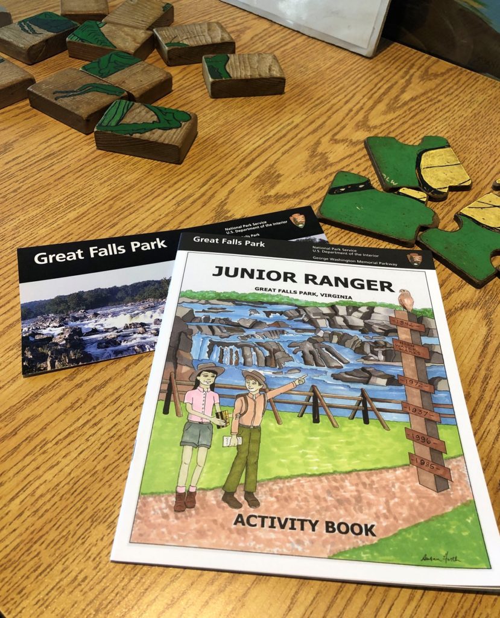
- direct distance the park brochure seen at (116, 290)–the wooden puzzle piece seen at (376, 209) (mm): 204
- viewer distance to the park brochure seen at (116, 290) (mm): 527
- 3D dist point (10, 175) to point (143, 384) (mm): 226
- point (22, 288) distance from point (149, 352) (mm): 101
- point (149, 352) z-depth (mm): 497
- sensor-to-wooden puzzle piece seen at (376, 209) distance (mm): 586
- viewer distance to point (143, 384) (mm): 483
